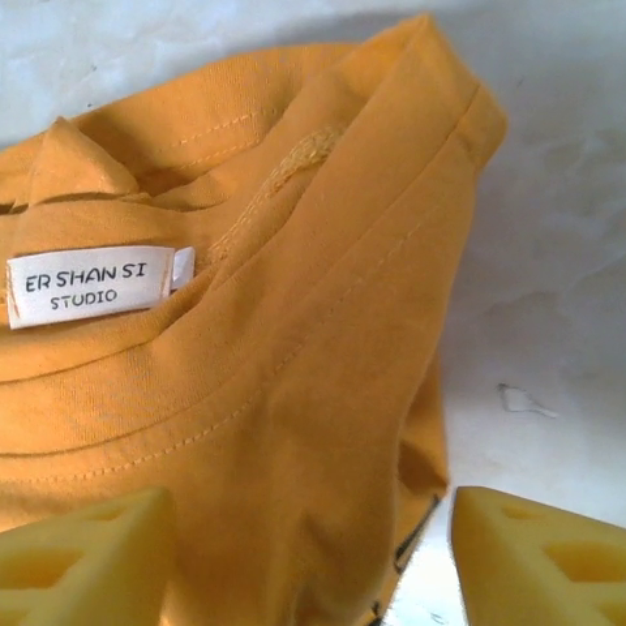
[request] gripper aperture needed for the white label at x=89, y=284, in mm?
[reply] 15
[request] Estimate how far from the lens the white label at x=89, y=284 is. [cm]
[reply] 11.7
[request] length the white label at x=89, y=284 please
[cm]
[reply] 4.4
